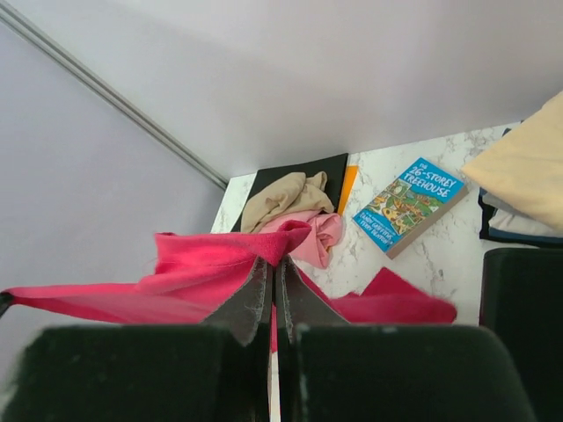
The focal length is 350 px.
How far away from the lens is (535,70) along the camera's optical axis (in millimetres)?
573

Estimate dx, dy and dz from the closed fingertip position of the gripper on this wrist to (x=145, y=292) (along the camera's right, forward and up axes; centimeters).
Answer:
(-7.2, 4.0, -2.4)

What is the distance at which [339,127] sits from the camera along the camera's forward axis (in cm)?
81.7

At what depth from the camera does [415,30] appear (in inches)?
22.21

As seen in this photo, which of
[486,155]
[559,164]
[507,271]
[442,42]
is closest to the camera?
[507,271]

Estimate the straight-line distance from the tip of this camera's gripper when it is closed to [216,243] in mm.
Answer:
34

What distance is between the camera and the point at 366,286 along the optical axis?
27.16 inches

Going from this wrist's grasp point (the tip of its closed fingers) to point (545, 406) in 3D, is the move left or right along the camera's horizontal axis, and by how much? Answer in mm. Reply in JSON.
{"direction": "right", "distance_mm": 250}

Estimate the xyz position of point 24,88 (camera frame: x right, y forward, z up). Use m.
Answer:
(-0.583, 0.776, 0.282)

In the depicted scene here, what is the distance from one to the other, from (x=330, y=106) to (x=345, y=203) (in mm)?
227

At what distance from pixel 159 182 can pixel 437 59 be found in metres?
0.791

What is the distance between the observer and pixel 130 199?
95.6 cm

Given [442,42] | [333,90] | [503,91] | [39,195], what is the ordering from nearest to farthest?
[442,42]
[503,91]
[333,90]
[39,195]

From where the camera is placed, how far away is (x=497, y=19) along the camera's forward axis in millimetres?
517

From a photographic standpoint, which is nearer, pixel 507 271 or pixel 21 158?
pixel 507 271

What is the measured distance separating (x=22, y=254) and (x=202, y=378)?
91.7cm

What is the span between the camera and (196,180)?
1.136 meters

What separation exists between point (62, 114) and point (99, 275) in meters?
0.410

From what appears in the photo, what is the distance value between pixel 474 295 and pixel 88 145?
0.924 meters

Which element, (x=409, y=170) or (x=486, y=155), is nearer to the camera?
(x=486, y=155)

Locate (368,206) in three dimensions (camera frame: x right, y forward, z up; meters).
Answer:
(0.193, 0.755, 0.012)

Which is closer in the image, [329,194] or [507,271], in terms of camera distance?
[507,271]

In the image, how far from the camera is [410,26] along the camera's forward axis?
22.08 inches

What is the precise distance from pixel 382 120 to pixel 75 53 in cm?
74.7

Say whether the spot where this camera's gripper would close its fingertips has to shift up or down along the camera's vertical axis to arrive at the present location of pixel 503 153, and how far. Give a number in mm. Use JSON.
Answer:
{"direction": "up", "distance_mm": 110}

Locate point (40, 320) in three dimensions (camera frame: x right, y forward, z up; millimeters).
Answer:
(-539, 767, -245)

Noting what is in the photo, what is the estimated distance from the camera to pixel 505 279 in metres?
0.390
